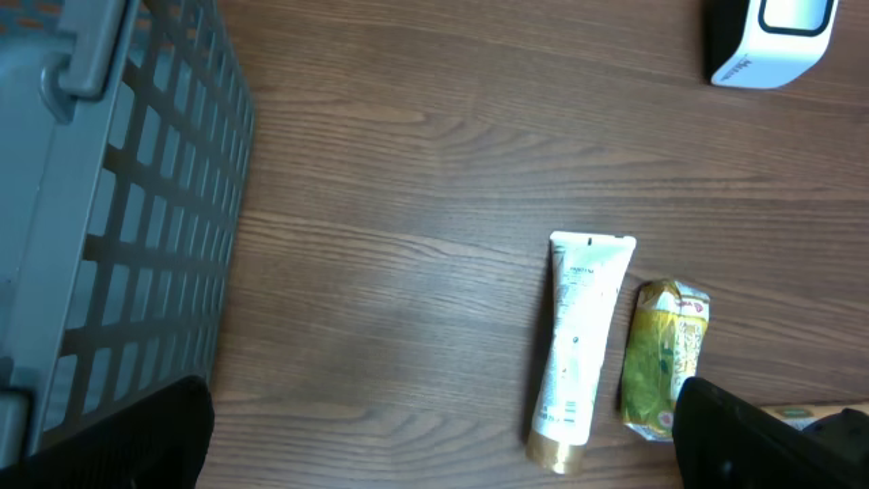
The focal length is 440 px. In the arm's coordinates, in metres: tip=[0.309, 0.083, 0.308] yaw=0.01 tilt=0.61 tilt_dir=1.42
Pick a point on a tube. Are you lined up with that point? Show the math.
Tube: pixel (589, 256)
Spot straight below the gripper: (396, 330)
Error right in the picture ≈ 0.172 m
Error up in the picture ≈ 0.067 m
Picture right, in the arm's axes = (cos(yaw), sin(yaw)) = (cos(0.01), sin(0.01)) = (1.000, 0.010)
Picture up, in the arm's axes = (-sin(yaw), cos(yaw)) = (-0.010, 1.000)
Move = error right × picture right + error up × picture up = 0.172 × (1.000, 0.010) + 0.067 × (-0.010, 1.000) = (0.171, 0.069) m
New position = tip + move = (0.309, 0.083) + (0.171, 0.069) = (0.480, 0.152) m
Length of the move = √(0.171² + 0.069²) = 0.184 m
Lined up (within 0.02 m)? 0.184 ≥ 0.02, so no
